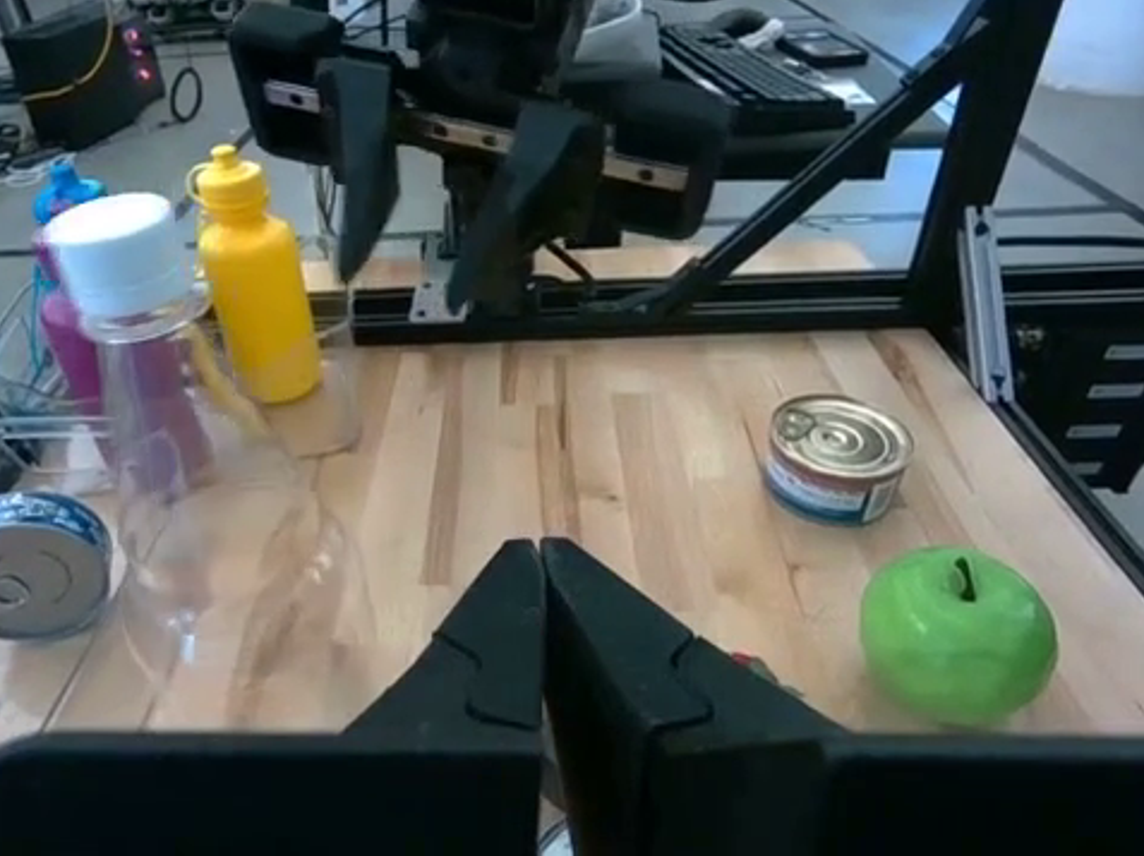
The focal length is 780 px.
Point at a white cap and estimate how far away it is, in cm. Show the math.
Position in the image: (113, 240)
Endpoints: (61, 276), (178, 235)
Span in pixels = √((178 − 61)² + (276 − 235)²) = 124 px
Actual span ≈ 3.1 cm
Distance from the camera = focal length × actual span / span in pixels = 780 × 3.1 / 124 = 19.5 cm
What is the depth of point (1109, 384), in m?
0.67
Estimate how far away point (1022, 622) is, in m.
0.34
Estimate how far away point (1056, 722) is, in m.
0.37
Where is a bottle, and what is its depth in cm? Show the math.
Position in the image: (248, 243)
Endpoints: (221, 146), (285, 402)
Span in pixels = √((285 − 221)² + (402 − 146)²) = 264 px
Actual span ≈ 19.4 cm
Distance from the camera = focal length × actual span / span in pixels = 780 × 19.4 / 264 = 57.3 cm
